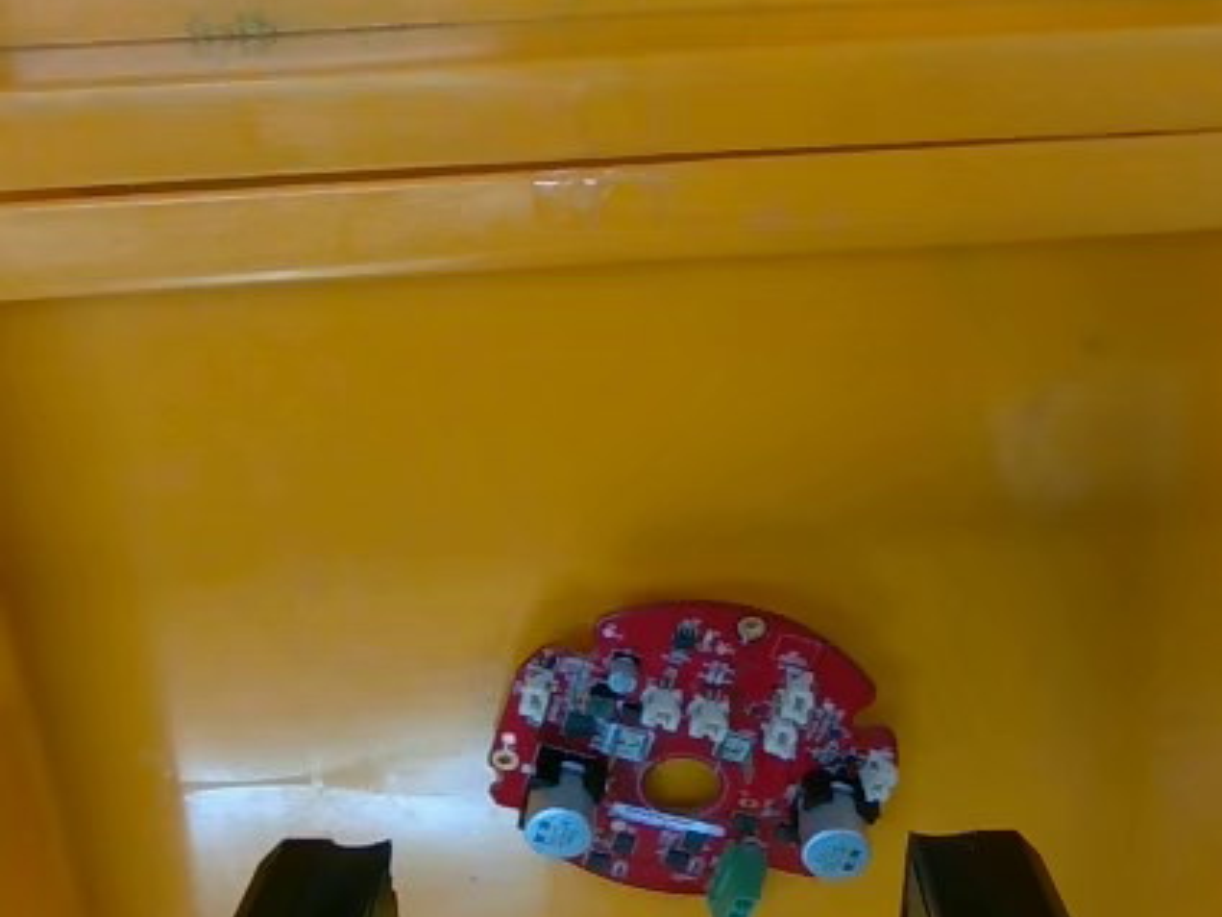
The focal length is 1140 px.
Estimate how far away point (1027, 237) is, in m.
0.17
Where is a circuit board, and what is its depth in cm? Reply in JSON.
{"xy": [762, 710], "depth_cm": 25.3}
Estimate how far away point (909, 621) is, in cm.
26.5
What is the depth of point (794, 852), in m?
0.27
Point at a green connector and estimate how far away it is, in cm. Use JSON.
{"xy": [736, 883], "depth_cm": 26.9}
